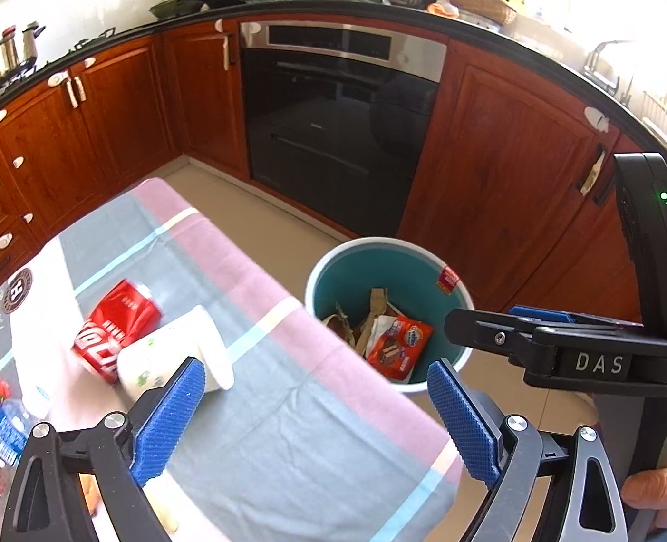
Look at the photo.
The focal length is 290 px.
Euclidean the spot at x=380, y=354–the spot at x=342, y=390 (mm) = 226
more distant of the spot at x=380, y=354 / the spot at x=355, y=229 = spot at x=355, y=229
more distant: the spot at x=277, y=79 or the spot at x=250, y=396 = spot at x=277, y=79
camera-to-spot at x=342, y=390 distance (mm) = 237
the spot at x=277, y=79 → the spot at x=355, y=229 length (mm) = 508
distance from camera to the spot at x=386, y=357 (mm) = 452
